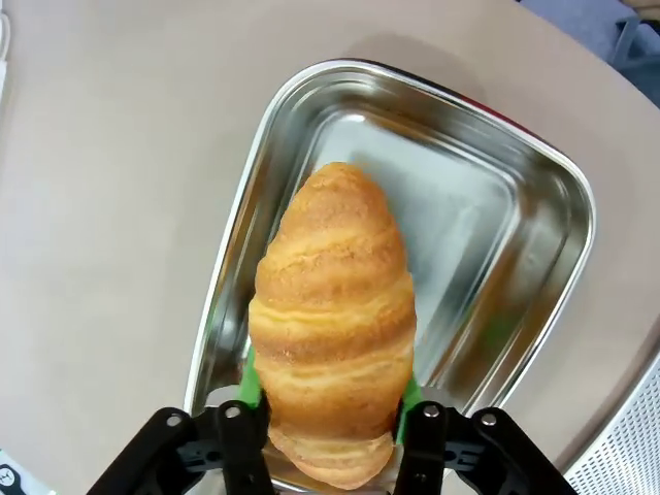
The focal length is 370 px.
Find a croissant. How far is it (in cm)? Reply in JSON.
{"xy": [332, 325], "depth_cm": 10.2}
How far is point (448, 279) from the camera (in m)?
0.181
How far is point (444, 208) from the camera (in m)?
0.170
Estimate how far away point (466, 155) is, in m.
0.157
